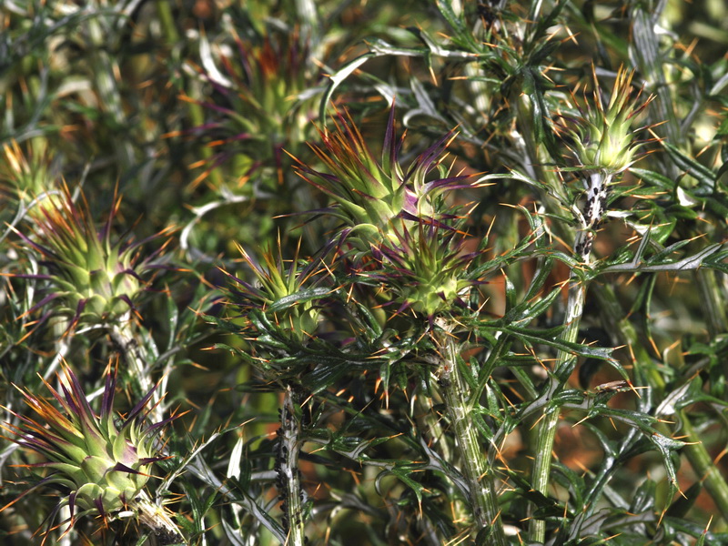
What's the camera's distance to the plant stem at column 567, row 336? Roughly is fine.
43 cm.
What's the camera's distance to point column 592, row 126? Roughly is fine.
42 cm.
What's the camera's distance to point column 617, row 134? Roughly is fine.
42 cm.
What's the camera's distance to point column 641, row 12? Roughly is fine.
50 cm.
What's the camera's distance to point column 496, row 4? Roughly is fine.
47 cm.
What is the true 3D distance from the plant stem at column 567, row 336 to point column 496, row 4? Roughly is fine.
14 cm.
